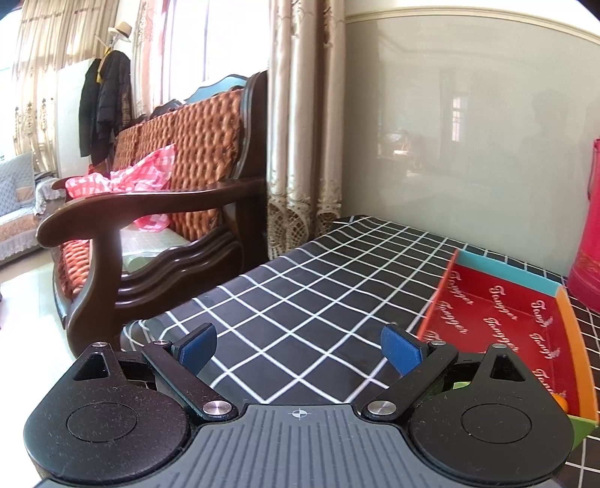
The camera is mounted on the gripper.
i need the depth for point column 503, row 112

Close to 390 millimetres.

checking depth order, point column 371, row 254 or point column 162, row 232 nearer the camera?

Point column 371, row 254 is the nearer one.

Distance from camera to point column 314, row 58: does it exceed 1000 millimetres? (Y/N)

N

If you measured from the camera, would point column 451, row 368 or point column 244, row 197 be closer?

Point column 451, row 368 is nearer the lens.

Say the depth of point column 72, row 250.

Around 675 millimetres.

